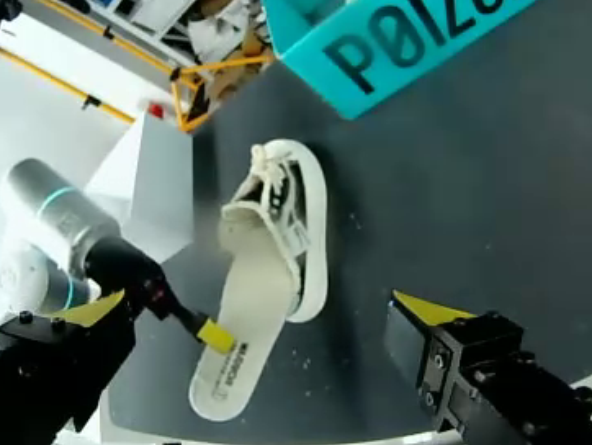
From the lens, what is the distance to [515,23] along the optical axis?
1.069ft

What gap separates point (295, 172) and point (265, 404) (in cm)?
31.9

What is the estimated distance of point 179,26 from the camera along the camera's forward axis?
2384mm

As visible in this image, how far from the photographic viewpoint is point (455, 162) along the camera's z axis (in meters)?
0.36

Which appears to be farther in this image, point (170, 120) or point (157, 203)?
point (170, 120)

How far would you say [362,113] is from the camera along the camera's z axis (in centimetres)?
46.7

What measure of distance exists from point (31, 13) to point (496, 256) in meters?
2.56

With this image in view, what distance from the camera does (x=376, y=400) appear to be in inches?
13.17

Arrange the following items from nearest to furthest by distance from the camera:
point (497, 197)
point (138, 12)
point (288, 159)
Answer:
point (497, 197)
point (288, 159)
point (138, 12)

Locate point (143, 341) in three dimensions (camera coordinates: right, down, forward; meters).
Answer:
(-0.323, 0.268, 0.671)

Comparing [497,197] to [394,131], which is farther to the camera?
[394,131]

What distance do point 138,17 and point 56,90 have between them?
0.78 metres

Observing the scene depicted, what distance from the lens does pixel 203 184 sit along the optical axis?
2.279 ft

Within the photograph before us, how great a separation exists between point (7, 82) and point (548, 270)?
251.1 cm

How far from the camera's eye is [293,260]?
38.7cm

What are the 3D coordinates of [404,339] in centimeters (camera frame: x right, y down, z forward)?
(3.5, 3.8, 10.3)

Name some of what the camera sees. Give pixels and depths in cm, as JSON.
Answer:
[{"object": "shoebox", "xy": [440, 4], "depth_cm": 31.6}, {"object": "shoe", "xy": [290, 208], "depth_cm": 42.1}]

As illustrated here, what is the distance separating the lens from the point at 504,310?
281 mm
